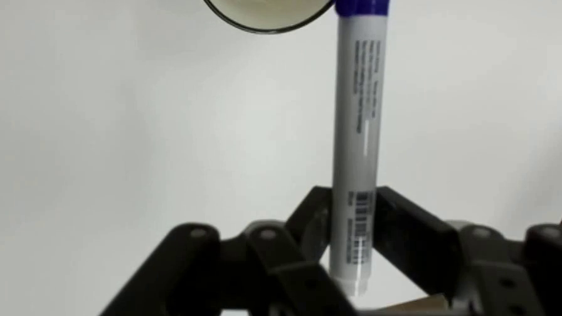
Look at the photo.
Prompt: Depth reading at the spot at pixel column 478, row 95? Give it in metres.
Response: 0.488

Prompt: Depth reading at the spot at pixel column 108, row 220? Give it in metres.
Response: 0.467

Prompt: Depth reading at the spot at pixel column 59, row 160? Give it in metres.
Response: 0.404

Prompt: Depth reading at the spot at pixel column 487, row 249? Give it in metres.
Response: 0.120

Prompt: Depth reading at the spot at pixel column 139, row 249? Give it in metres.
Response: 0.507

